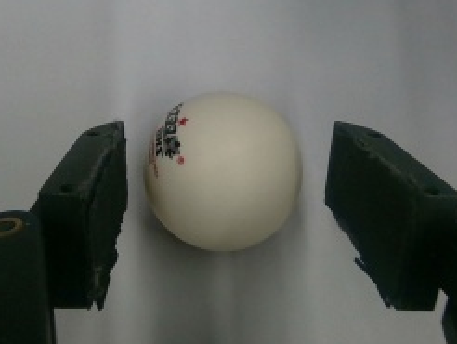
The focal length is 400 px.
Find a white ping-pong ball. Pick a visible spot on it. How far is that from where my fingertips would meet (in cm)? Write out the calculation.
Where the fingertips would meet: at (227, 153), depth ≈ 11.4 cm
White ping-pong ball: at (221, 183), depth ≈ 9.1 cm
Ahead = object depth − fingertip depth = 9.1 − 11.4 = -2.3 cm
Right of the fingertips ≈ -0.3 cm
Down from the fingertips ≈ 0.5 cm
Total distance = √(ahead² + right² + down²) = √((-2.3)² + (-0.3)² + 0.5²) = 2.4 cm
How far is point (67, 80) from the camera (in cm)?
13.6
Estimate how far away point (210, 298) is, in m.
0.12
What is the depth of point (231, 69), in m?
0.14
